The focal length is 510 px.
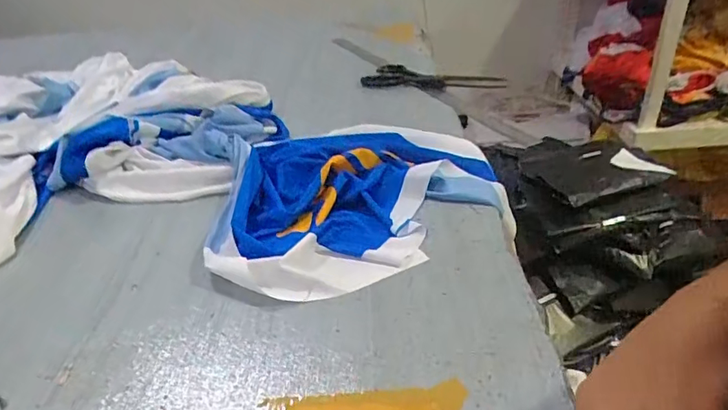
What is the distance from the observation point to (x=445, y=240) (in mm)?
504

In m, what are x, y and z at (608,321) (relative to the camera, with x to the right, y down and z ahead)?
(0.488, 0.232, 1.011)

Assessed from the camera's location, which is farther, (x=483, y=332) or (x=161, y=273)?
(x=161, y=273)

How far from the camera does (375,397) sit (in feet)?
1.19

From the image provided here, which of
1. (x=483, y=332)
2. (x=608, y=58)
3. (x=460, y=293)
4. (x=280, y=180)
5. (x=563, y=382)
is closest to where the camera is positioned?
(x=563, y=382)

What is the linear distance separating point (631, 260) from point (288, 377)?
2.875 feet

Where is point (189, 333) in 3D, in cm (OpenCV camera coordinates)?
(-15.0, 11.0, 43.3)

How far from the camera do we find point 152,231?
1.873 feet

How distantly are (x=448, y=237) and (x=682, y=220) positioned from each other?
785 millimetres

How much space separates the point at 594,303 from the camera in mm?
1020

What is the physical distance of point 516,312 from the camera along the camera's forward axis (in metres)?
0.41

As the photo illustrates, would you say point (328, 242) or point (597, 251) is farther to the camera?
point (597, 251)

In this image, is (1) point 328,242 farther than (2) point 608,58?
No

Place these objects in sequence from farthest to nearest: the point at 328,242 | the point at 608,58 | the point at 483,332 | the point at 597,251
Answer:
the point at 608,58
the point at 597,251
the point at 328,242
the point at 483,332

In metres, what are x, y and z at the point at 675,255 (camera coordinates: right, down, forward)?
(0.645, 0.104, 1.045)

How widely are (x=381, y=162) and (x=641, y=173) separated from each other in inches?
27.67

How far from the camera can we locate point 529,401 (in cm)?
34.7

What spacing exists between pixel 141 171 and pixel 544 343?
52.0 cm

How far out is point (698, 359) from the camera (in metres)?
0.24

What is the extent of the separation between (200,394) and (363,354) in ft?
0.41

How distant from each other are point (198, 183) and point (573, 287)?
76.7cm

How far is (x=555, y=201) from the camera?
1018 mm

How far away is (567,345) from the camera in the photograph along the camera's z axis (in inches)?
39.70
